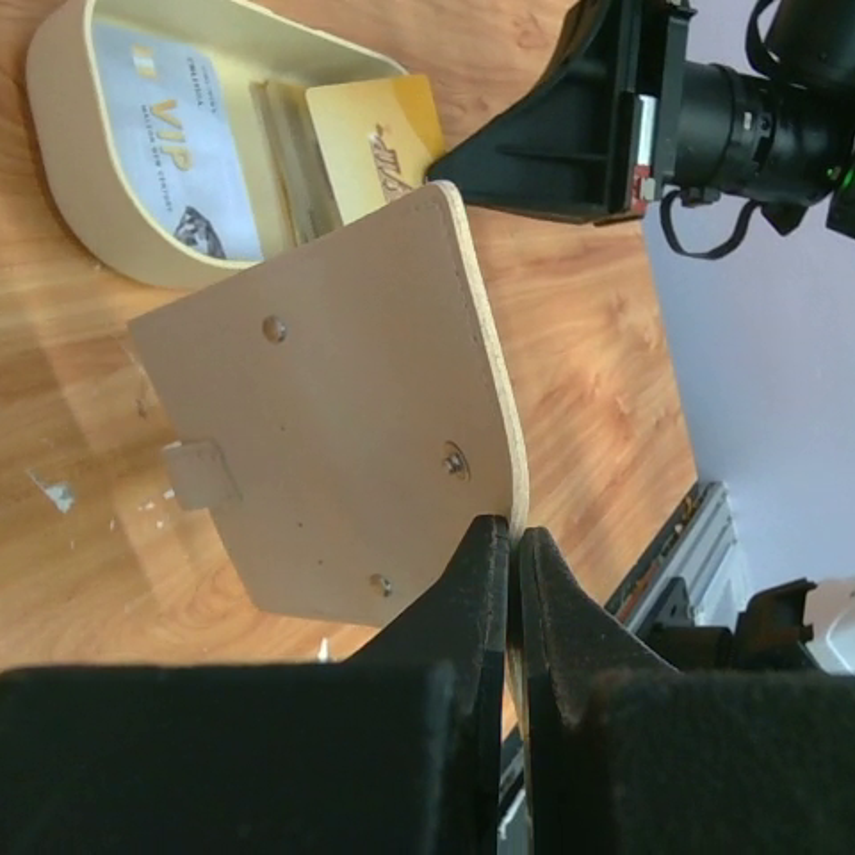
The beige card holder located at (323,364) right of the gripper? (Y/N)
N
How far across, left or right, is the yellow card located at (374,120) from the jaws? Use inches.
left: 2.8
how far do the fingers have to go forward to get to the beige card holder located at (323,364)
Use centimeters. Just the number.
3.6
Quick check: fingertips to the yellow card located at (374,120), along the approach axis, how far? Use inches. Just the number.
10.0
